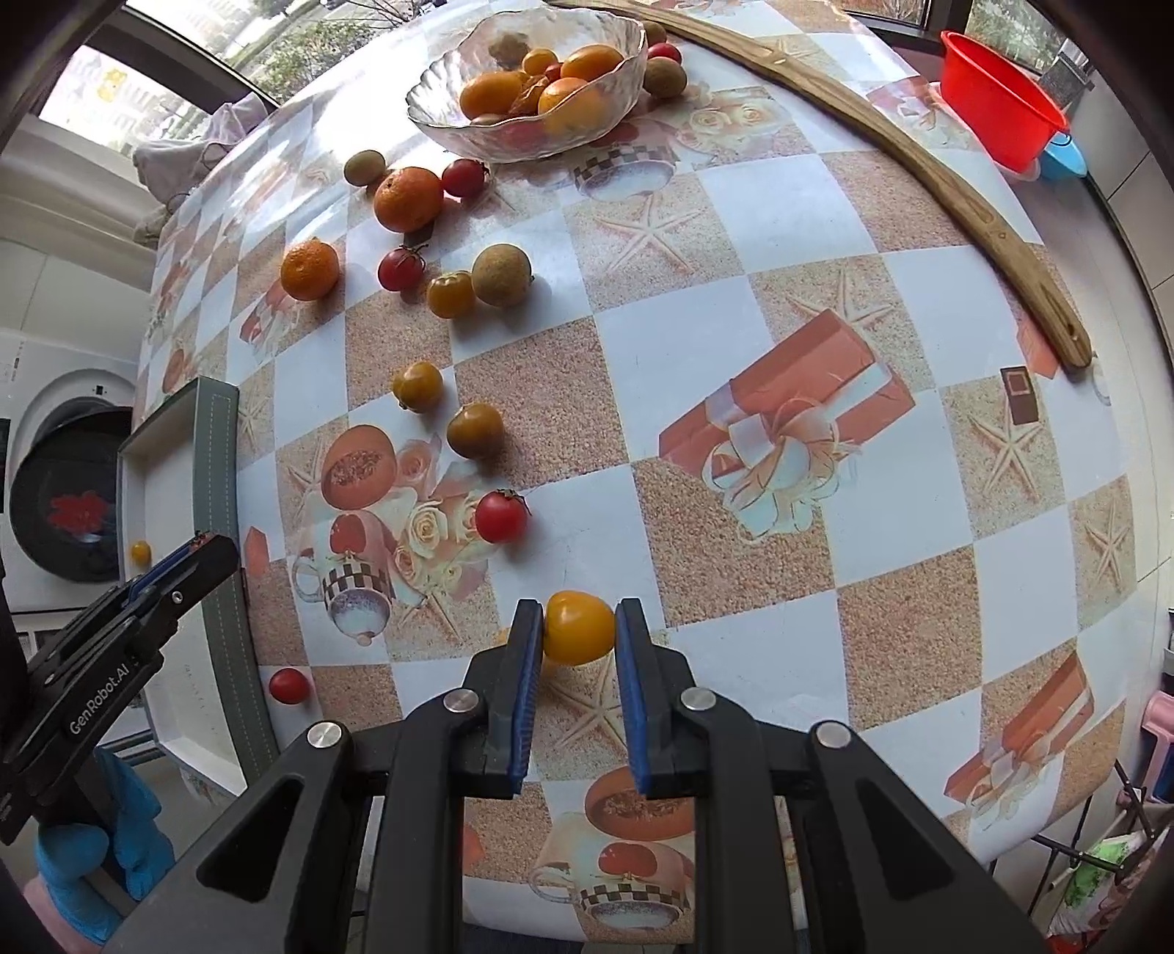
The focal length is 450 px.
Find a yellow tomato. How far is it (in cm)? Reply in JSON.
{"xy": [580, 624], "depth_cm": 11.3}
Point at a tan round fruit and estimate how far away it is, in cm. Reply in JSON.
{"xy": [503, 276], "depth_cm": 16.0}
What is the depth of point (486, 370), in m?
0.184
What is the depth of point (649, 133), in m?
0.168
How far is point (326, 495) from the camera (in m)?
0.207
